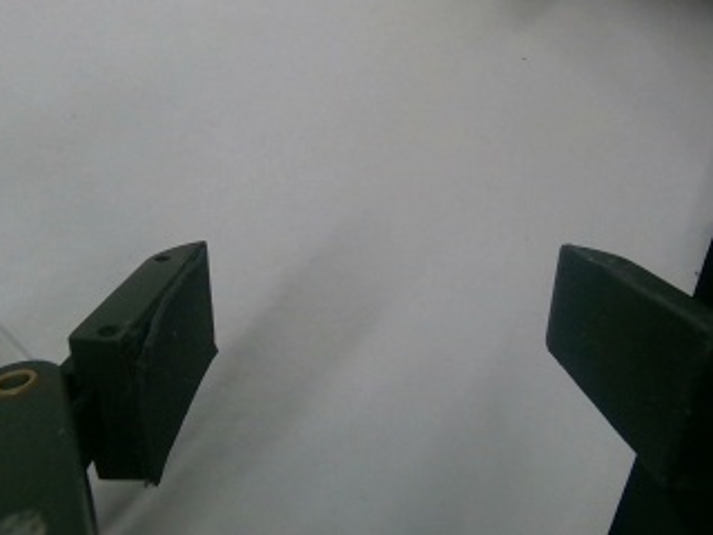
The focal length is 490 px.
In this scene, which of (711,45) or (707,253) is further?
(711,45)

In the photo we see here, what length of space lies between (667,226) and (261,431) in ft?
0.621

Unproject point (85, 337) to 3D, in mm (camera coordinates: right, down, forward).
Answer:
(-38, 10, 65)

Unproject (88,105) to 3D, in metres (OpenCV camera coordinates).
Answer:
(-0.088, -0.053, 0.154)

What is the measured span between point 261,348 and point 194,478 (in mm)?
38

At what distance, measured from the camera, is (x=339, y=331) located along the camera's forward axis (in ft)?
0.493

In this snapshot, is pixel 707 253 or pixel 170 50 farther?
pixel 707 253

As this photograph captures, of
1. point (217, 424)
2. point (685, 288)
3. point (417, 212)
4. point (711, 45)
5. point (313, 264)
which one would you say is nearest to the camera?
point (217, 424)

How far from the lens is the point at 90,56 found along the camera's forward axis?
16.2 cm

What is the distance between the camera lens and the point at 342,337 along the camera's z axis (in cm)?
14.9

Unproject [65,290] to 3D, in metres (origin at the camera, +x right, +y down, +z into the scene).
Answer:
(-0.081, 0.007, 0.130)

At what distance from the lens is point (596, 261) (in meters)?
0.089

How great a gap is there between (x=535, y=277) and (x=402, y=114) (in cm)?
8.1

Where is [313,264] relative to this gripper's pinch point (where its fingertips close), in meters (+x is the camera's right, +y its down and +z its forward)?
(-0.018, -0.003, 0.044)

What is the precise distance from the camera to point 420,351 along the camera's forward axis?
15.6 centimetres

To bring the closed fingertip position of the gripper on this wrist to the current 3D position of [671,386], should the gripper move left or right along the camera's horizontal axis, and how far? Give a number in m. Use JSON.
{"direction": "right", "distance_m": 0.043}

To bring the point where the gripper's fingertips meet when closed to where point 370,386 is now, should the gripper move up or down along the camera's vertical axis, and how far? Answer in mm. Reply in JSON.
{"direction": "down", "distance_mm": 34}

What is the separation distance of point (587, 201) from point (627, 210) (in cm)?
2.0

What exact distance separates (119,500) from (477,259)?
0.133m

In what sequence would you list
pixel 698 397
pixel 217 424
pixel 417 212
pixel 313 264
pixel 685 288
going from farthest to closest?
pixel 685 288 > pixel 417 212 > pixel 313 264 > pixel 217 424 > pixel 698 397

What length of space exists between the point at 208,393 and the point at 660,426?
0.104m

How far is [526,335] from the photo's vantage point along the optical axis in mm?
170

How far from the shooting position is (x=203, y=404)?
0.130m

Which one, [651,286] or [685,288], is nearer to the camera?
[651,286]

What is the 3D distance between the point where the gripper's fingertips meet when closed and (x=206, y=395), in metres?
0.060

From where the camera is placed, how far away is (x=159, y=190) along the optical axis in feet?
0.492

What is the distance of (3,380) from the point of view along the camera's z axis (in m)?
0.065
